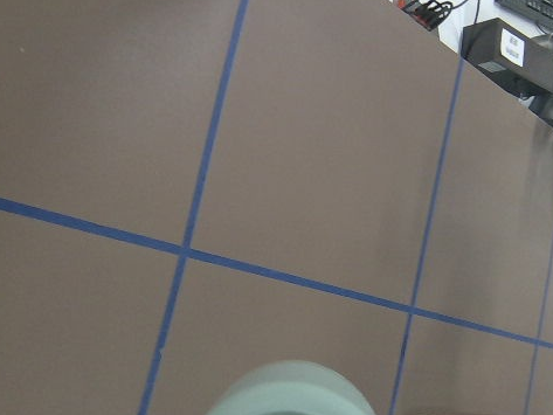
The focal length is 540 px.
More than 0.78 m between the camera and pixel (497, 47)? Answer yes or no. yes
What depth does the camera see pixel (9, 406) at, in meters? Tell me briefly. Somewhere near 0.457 m.
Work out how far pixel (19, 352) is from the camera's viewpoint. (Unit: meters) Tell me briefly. About 0.461 m.
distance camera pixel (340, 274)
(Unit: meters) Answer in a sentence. The camera is 0.731 m from pixel (340, 274).
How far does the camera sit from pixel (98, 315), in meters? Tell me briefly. 0.508 m.
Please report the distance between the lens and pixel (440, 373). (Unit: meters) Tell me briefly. Approximately 0.898 m.
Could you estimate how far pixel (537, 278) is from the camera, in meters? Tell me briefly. Around 1.114 m.
